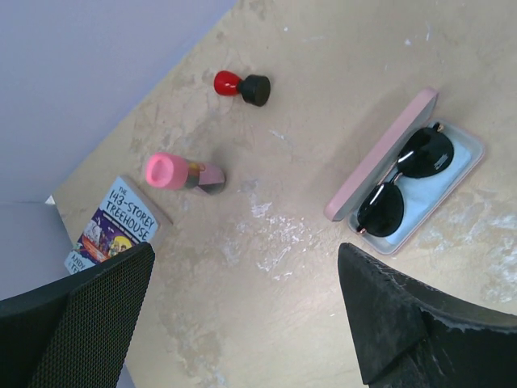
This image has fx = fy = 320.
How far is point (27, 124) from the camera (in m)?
0.464
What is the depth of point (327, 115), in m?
0.412
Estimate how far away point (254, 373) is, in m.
0.430
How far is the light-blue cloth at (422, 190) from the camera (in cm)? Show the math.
Actual size ≈ 4.1 cm
Edge pixels: (408, 178), (435, 202)
Size in pixels = sqrt((435 - 408)^2 + (202 - 178)^2) = 36 px
Distance = focal length * actual size / size in pixels = 320 * 4.1 / 36 = 36.4 cm
